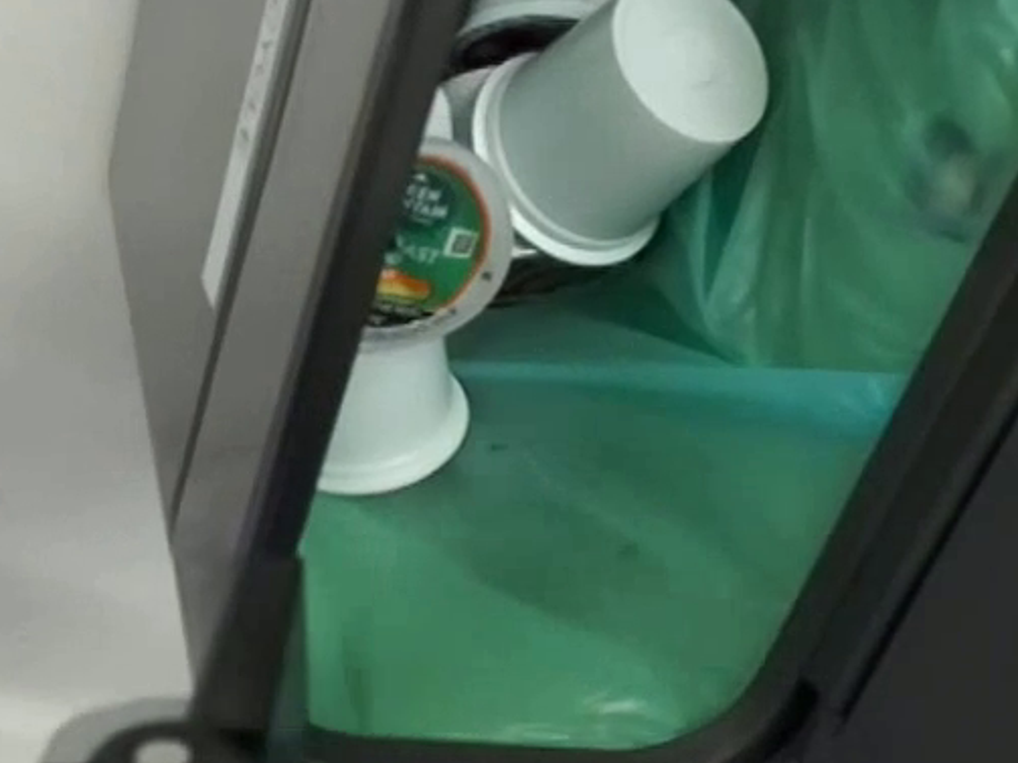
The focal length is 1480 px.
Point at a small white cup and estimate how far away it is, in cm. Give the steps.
Pixel: (610, 116)
Opposite edges: (571, 30), (676, 196)
Span in the image = √((676 − 571)² + (196 − 30)²) = 196 px
Real span ≈ 3.9 cm
Distance = focal length × real span ÷ span in the image = 1480 × 3.9 ÷ 196 = 29.4 cm
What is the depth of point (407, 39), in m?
0.186
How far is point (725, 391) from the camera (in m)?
0.286
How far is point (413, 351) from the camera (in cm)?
31.9
